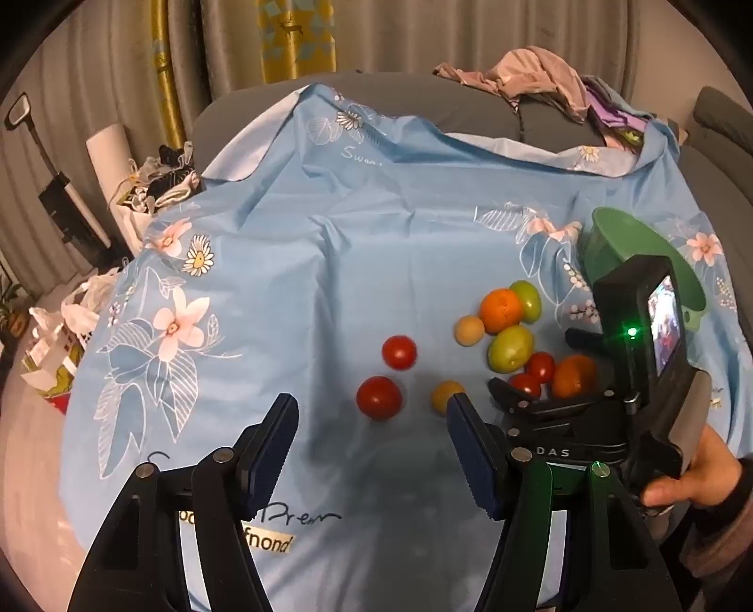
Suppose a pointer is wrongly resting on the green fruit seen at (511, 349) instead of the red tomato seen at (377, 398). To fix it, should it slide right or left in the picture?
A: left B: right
A: left
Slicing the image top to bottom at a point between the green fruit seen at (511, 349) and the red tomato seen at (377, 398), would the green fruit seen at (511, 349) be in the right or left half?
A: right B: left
A: right
